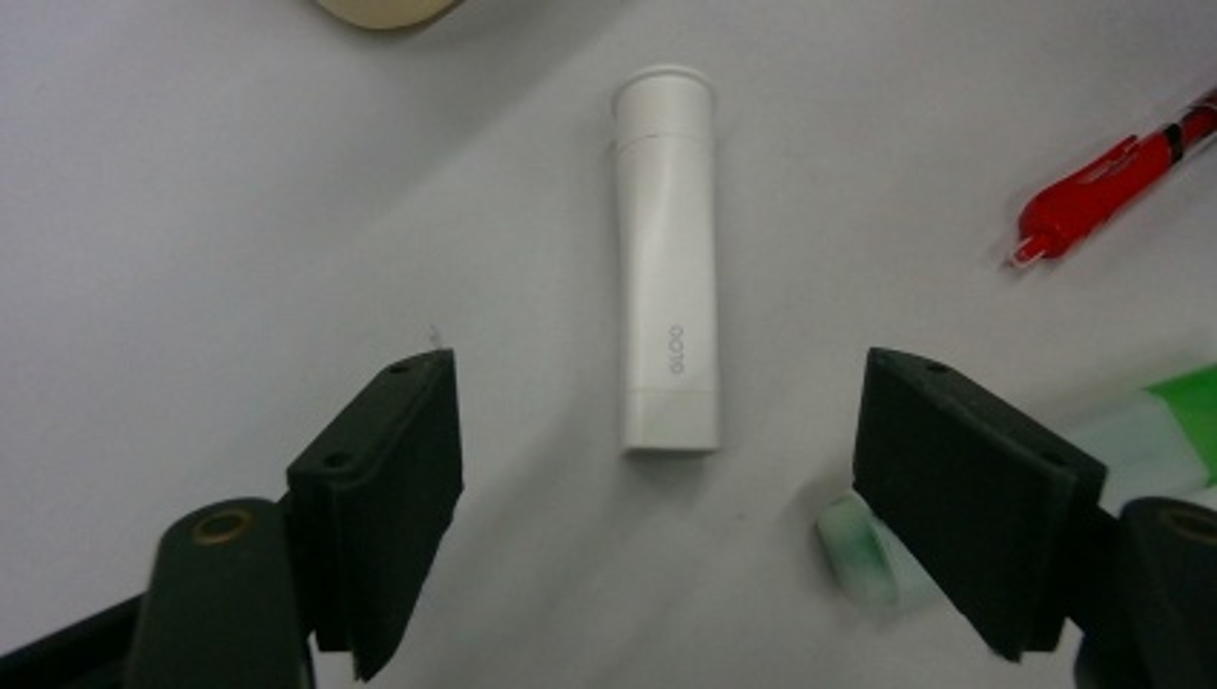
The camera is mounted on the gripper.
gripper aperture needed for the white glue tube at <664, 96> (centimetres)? 2 centimetres
